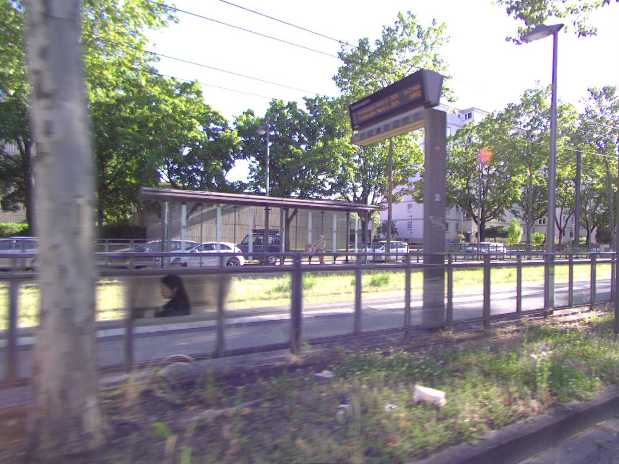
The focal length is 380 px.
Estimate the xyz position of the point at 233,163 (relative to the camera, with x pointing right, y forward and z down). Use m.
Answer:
(-5.21, 26.31, -4.50)

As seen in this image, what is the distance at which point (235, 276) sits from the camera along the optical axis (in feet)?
39.0

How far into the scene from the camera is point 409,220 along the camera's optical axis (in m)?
59.3

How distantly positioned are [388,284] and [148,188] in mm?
26788

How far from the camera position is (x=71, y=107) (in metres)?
2.05

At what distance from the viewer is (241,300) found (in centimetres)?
787

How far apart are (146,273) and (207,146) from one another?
24.5 metres

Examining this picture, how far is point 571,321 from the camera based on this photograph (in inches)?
197

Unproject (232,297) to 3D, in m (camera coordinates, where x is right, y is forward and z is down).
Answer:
(-1.65, 8.26, 1.37)

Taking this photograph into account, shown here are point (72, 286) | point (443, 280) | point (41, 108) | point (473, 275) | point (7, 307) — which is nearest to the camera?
point (41, 108)

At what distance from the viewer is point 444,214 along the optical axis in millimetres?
5040

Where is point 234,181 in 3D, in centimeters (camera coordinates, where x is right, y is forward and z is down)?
(-640, 3283, -419)

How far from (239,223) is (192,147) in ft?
44.1

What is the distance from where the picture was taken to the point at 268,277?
12.2 metres

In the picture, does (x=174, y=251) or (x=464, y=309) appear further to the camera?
(x=464, y=309)

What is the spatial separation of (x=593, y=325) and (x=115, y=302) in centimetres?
801

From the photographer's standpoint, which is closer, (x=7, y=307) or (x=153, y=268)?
(x=153, y=268)

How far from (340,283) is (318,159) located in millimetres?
18646

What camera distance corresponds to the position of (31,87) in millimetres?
1992

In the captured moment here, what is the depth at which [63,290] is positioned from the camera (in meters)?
8.87

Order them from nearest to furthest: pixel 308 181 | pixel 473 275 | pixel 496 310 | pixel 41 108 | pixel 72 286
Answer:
pixel 41 108, pixel 496 310, pixel 72 286, pixel 473 275, pixel 308 181

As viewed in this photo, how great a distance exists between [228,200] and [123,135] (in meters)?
13.7

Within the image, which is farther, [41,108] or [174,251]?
[174,251]
